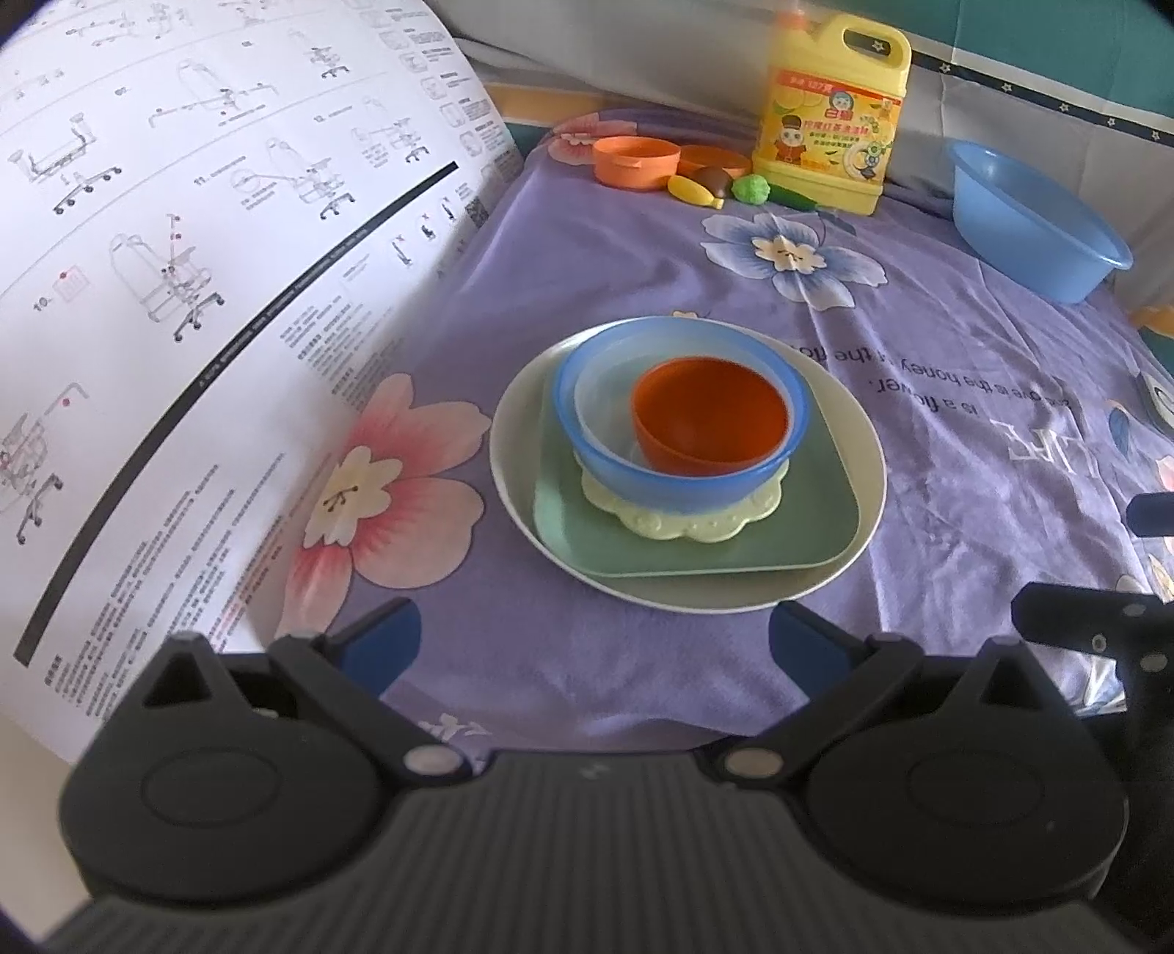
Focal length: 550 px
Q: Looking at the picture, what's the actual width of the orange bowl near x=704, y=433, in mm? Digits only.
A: 66
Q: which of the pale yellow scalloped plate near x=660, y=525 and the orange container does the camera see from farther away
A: orange container
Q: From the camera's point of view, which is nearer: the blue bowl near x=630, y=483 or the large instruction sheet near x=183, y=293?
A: blue bowl
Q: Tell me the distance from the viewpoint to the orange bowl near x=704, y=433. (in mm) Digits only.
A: 227
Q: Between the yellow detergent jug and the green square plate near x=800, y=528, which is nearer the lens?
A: green square plate
